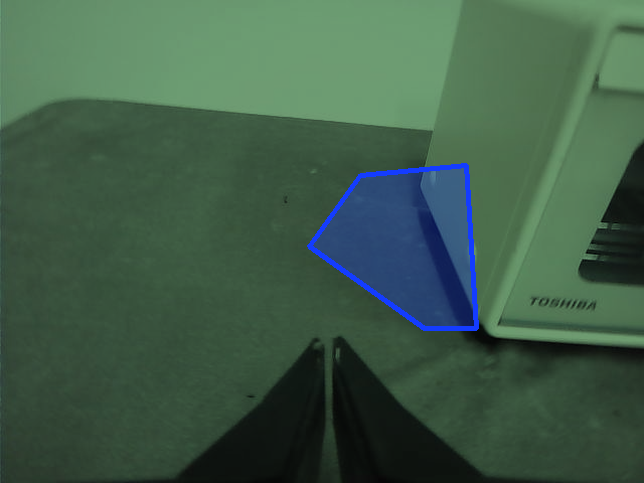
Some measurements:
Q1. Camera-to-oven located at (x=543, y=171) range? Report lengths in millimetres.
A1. about 222 millimetres

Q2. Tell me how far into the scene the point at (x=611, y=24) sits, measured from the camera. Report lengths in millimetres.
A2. about 188 millimetres

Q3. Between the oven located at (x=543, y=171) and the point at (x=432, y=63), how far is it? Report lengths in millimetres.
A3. about 478 millimetres

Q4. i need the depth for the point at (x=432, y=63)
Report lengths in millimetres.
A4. about 646 millimetres

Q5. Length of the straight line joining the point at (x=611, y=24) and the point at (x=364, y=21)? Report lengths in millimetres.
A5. about 480 millimetres

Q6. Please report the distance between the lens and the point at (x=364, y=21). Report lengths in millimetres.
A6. about 615 millimetres

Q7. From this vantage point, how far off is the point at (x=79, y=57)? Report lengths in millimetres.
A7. about 632 millimetres

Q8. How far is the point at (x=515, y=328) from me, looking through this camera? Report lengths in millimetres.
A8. about 277 millimetres

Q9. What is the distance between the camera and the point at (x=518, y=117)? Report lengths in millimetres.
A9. about 249 millimetres

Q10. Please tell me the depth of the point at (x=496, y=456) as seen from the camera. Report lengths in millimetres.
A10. about 239 millimetres

